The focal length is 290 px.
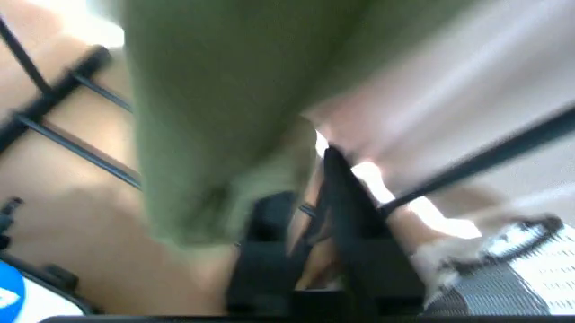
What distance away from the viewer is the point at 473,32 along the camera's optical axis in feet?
1.649

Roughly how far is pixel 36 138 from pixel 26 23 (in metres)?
0.327

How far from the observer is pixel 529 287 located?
1.712 feet

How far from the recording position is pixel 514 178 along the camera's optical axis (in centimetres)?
51.5

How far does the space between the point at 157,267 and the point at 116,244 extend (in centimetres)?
9.9

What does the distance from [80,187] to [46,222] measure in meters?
0.089

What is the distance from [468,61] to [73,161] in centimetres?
85.1

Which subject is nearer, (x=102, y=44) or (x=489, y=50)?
(x=489, y=50)

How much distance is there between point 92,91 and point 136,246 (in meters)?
0.397

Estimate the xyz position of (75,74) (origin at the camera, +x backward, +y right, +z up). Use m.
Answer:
(-0.710, -0.516, 0.214)

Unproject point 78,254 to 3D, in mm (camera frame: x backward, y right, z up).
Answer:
(-584, -419, -191)

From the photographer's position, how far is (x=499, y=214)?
0.587 meters

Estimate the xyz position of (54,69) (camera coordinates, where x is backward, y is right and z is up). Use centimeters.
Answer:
(-70.4, -56.5, 22.3)

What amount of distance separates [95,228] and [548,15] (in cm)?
90.4

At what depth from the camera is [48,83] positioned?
689 millimetres

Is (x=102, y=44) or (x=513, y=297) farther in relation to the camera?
(x=102, y=44)

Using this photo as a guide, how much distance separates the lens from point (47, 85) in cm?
68.2

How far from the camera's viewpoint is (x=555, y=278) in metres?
0.485

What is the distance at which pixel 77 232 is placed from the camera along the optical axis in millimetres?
596

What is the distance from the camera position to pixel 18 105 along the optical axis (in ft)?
2.152
